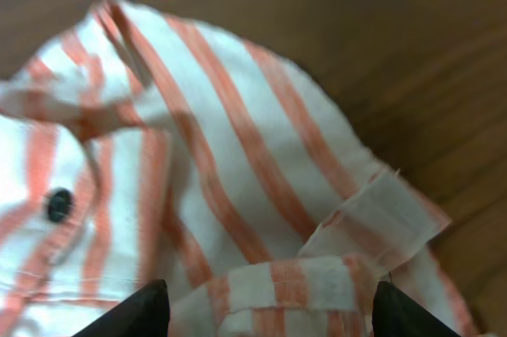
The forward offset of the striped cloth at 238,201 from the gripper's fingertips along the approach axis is 1.9 inches.
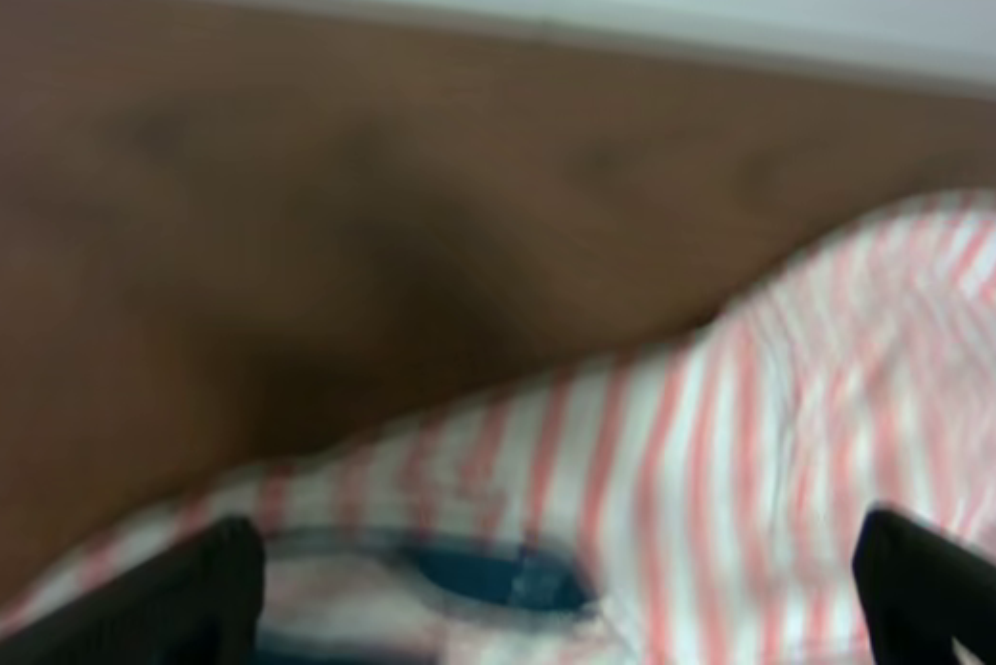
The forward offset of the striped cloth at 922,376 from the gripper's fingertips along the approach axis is 7.6 inches.
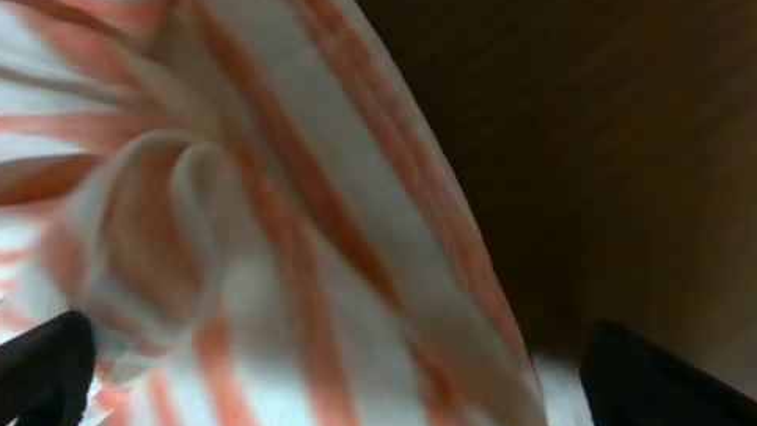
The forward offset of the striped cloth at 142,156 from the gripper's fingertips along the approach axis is 1.2 inches.
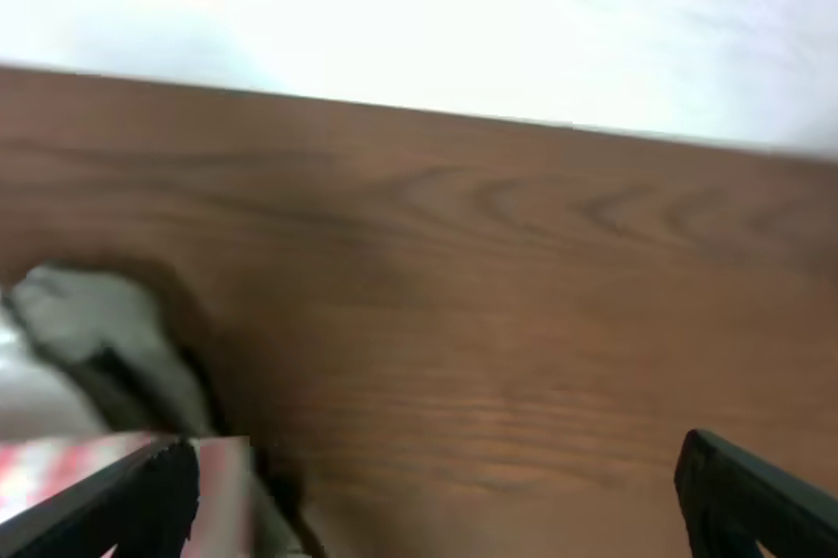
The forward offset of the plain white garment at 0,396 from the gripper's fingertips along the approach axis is 4.6 inches.
